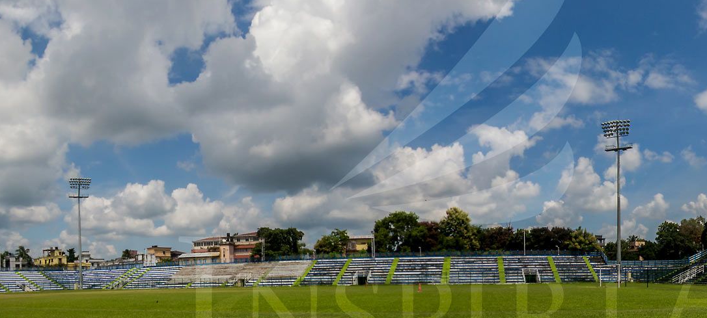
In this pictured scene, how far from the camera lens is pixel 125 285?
74.3m

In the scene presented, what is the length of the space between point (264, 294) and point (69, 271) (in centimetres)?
5090

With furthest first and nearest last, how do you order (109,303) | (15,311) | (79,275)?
(79,275), (109,303), (15,311)

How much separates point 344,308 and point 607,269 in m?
41.6

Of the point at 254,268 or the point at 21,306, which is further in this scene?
the point at 254,268

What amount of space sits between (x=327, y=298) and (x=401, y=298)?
4438mm

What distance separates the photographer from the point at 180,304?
34.2 meters

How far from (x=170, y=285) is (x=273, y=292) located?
1159 inches

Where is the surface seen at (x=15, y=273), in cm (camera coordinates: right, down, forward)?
(-3941, 1399, 8227)

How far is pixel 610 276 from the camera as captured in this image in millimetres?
55991

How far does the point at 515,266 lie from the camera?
6240 cm

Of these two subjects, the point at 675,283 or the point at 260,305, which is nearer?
the point at 260,305

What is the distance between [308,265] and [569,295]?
45.6 meters

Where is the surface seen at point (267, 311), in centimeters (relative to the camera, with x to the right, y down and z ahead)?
(-315, 594, 2455)

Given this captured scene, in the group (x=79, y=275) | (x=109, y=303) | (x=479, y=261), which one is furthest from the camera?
(x=79, y=275)

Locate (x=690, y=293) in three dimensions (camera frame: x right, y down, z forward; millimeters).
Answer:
(17941, 7215, 29911)

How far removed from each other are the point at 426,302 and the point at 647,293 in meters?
13.8

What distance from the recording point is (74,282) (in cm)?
7981

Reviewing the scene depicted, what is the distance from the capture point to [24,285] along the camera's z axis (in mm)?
74894

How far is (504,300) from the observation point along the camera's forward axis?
1081 inches

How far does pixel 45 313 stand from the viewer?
2931 centimetres

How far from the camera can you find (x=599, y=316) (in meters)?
18.2

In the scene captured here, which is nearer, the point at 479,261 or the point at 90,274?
the point at 479,261
